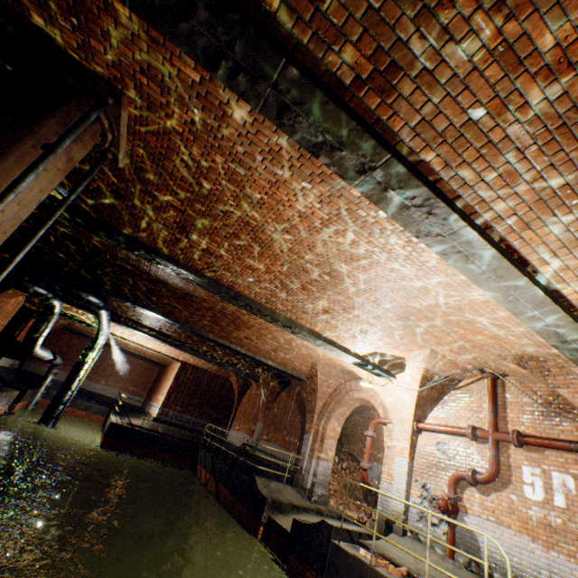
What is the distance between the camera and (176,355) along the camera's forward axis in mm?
19469

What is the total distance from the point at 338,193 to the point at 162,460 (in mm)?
17923

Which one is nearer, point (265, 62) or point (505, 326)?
point (265, 62)

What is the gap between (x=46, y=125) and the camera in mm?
3279

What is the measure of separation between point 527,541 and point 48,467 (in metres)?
27.3

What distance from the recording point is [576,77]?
2.26m

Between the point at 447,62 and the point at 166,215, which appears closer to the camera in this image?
the point at 447,62

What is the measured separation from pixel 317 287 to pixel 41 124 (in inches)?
197

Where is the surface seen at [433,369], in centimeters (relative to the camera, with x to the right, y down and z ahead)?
(409, 228, 816)

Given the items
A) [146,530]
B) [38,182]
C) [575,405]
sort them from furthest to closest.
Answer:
[146,530]
[575,405]
[38,182]

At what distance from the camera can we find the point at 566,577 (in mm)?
5223

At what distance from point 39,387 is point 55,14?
23632 millimetres

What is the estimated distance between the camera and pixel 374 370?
8.91 m

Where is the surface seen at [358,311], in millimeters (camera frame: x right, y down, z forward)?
(1630, 522, 6820)

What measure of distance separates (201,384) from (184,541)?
862 centimetres

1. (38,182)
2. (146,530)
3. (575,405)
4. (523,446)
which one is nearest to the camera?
(38,182)

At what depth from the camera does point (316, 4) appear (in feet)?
7.18

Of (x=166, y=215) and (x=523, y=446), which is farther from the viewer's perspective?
(x=523, y=446)

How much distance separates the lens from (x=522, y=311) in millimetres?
4301

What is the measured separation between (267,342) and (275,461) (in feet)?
22.9

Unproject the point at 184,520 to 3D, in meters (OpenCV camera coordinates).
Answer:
(-5.10, 11.33, 14.14)

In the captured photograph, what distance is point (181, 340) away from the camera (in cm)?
1499

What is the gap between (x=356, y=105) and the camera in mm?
2654
